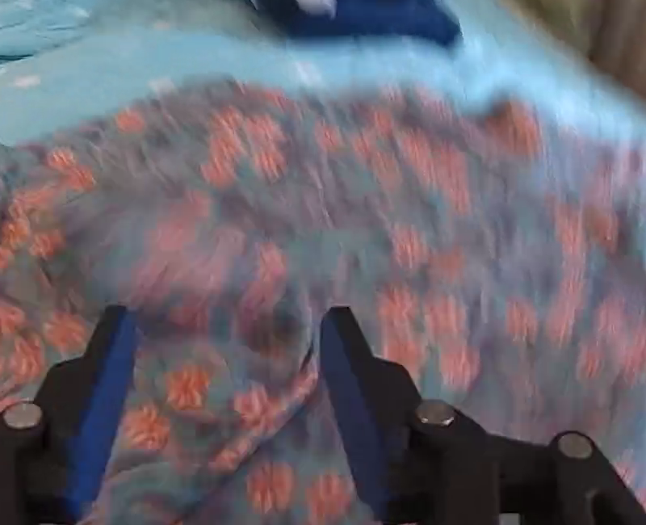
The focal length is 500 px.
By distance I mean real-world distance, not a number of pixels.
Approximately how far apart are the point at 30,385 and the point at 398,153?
0.774ft

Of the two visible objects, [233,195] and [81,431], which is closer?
[81,431]

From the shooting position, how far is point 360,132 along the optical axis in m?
0.31

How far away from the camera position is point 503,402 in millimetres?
200

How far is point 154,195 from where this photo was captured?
0.26 meters

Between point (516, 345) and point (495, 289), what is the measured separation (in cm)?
3.0

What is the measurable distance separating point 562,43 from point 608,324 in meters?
0.86

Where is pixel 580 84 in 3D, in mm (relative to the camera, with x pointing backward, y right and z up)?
(-609, 377, 233)

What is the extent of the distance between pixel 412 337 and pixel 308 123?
15.9 cm

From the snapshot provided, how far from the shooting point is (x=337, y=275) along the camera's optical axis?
235 millimetres

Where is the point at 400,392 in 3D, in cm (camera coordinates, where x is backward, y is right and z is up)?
(-9.1, 1.5, -2.4)

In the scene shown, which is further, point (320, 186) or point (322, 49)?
point (322, 49)

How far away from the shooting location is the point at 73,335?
0.20 metres

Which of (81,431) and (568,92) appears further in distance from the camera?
(568,92)

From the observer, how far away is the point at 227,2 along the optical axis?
1.616ft

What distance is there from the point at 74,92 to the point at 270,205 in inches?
7.69

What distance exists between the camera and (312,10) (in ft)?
1.18

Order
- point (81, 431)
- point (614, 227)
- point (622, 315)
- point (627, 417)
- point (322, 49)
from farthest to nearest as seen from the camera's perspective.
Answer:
point (322, 49) > point (614, 227) > point (622, 315) > point (627, 417) > point (81, 431)

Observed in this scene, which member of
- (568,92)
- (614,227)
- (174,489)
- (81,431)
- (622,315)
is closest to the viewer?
(81,431)

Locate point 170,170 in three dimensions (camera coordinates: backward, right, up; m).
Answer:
(-0.274, -0.087, 0.053)

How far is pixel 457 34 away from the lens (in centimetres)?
45.0

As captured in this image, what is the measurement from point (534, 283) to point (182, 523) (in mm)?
191

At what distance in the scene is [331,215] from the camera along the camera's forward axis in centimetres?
26.2
